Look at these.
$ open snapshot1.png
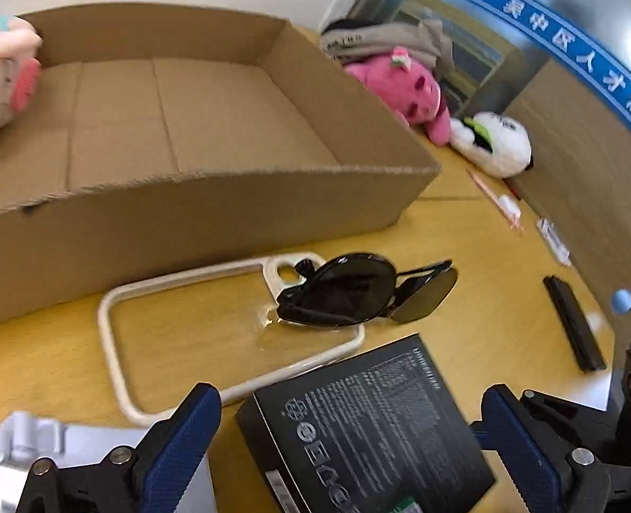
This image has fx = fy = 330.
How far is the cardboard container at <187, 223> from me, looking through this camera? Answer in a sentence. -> It's roughly 0.148 m from the lens.
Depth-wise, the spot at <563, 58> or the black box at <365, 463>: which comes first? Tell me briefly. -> Going with the black box at <365, 463>.
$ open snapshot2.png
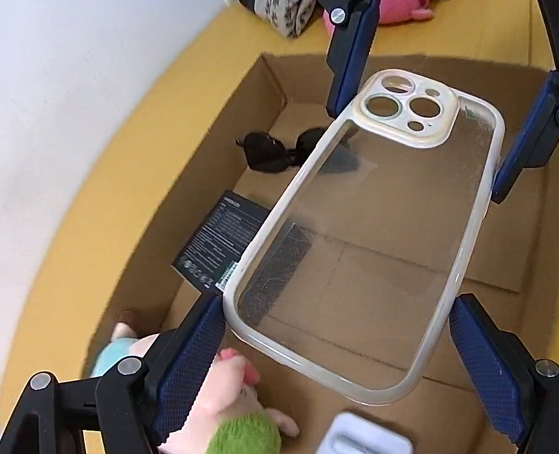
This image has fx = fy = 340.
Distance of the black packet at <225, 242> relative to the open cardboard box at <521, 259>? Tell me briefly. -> ~0.259 m
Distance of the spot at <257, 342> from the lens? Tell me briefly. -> About 0.116 m.
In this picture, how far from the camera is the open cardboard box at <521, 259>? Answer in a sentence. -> The camera is 0.221 m from the open cardboard box at <521, 259>.
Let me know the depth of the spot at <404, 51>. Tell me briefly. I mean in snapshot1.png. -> Maybe 0.455 m.
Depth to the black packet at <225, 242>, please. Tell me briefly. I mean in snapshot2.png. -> Close to 0.318 m.
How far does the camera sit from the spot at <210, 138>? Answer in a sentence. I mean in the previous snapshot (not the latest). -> That's 0.274 m.
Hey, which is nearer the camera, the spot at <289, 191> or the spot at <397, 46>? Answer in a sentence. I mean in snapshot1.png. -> That would be the spot at <289, 191>.
